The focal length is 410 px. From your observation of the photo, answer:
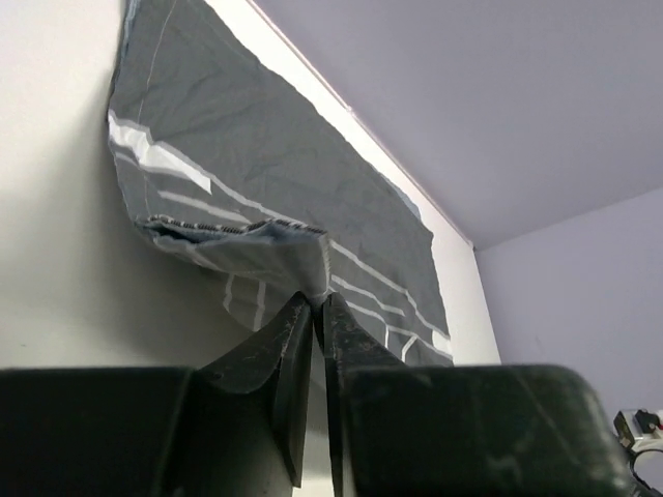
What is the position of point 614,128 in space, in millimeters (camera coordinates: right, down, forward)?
(519, -233, 744)

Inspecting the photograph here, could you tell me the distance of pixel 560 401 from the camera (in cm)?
3.3

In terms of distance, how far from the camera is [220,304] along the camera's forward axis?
280mm

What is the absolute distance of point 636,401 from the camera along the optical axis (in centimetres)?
3.3

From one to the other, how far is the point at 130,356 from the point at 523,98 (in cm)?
70.6

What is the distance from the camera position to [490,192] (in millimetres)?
884

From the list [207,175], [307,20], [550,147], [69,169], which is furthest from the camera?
[550,147]

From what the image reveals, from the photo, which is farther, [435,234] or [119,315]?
[435,234]

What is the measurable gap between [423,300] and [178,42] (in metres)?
0.435

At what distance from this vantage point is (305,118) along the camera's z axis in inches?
19.41

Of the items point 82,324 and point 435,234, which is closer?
point 82,324

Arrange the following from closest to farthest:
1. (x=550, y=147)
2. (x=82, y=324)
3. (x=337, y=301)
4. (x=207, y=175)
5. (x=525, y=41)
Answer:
(x=337, y=301), (x=82, y=324), (x=207, y=175), (x=525, y=41), (x=550, y=147)

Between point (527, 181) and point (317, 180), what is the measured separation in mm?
592

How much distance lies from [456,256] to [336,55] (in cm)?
48.6

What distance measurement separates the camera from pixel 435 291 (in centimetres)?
64.5

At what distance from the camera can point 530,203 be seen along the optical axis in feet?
3.039

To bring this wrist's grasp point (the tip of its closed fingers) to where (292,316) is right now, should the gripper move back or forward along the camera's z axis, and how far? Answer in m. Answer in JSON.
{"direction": "back", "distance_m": 0.027}

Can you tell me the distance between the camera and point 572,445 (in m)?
0.031

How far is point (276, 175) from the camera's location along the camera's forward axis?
0.396 meters

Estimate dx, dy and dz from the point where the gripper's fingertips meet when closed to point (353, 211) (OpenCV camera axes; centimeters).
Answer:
(3.0, -7.0, 35.8)

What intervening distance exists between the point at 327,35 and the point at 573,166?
0.574m

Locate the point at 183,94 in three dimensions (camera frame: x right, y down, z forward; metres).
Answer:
(-0.123, -0.131, 0.330)

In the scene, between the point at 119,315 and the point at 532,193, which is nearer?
the point at 119,315

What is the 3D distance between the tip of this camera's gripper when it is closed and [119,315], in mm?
132

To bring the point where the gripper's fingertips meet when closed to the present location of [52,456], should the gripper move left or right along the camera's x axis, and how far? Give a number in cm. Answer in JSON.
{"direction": "left", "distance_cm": 1.8}

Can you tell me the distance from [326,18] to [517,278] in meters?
0.696

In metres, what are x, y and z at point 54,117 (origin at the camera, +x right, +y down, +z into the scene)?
(-0.163, -0.080, 0.233)
